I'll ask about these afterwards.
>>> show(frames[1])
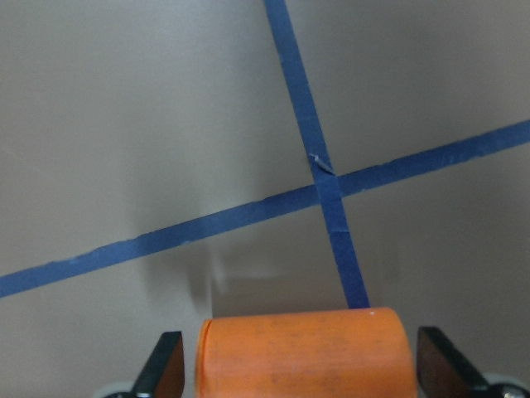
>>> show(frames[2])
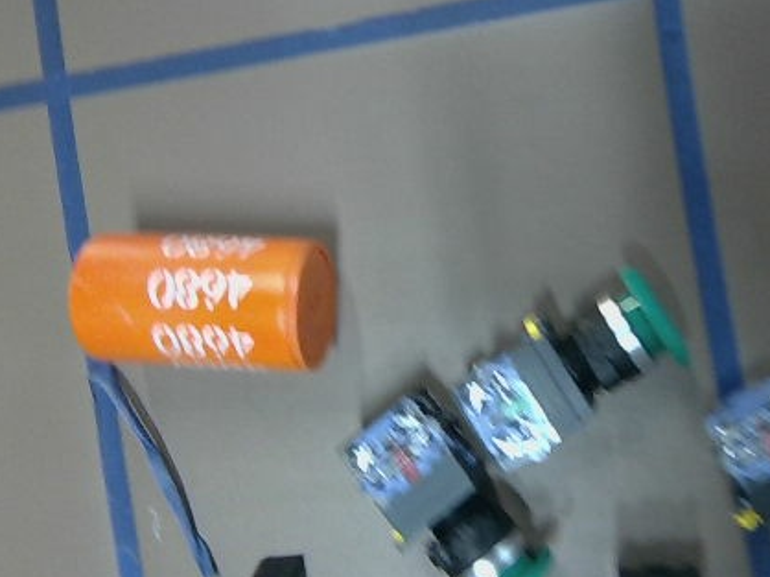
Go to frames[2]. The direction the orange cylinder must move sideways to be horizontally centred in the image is right.
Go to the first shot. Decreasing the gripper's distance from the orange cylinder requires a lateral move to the right.
